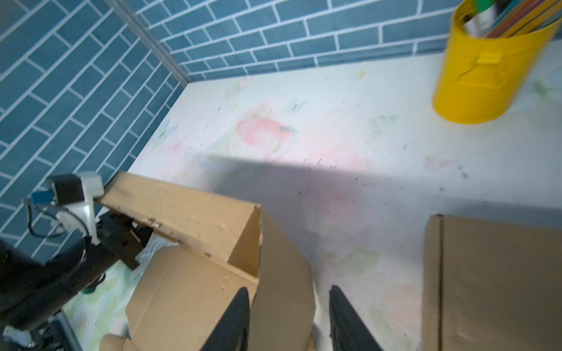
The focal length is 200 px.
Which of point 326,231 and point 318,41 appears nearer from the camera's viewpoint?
point 326,231

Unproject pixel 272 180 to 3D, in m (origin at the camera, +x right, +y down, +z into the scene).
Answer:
(-0.026, -0.006, 0.385)

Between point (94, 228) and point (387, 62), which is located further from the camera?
point (387, 62)

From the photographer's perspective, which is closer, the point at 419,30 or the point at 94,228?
the point at 94,228

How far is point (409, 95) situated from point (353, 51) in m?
0.186

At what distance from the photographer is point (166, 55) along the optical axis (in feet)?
2.360

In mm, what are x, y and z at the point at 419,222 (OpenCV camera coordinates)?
(172, 46, 256)

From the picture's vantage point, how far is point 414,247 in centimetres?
24.6

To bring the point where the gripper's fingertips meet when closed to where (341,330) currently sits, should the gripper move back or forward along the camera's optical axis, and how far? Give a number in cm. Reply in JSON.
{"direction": "back", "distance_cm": 2.4}

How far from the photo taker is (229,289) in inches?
12.34

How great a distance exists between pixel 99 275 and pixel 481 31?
0.597 meters

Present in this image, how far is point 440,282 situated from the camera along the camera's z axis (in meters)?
0.182

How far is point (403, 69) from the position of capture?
376 mm

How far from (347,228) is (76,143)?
0.786 m

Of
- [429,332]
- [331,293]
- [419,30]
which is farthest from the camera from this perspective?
[419,30]

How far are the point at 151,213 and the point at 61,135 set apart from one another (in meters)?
0.617

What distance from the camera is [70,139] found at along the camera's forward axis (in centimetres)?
57.1

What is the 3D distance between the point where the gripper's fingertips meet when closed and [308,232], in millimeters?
218

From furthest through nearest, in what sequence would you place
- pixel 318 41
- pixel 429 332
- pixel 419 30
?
pixel 318 41 > pixel 419 30 > pixel 429 332

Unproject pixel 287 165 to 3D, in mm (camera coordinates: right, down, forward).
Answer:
(4, -32, 385)

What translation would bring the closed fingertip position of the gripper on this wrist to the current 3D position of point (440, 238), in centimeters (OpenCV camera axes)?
(15.5, 0.0, 10.2)

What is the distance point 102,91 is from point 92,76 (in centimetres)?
4.0

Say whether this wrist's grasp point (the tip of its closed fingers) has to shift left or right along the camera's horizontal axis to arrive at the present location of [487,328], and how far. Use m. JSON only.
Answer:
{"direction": "right", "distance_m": 0.162}

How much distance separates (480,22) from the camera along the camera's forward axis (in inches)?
9.49

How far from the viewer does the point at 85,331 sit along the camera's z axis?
40.7cm

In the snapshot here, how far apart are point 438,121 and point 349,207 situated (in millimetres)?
186

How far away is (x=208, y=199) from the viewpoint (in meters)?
0.189
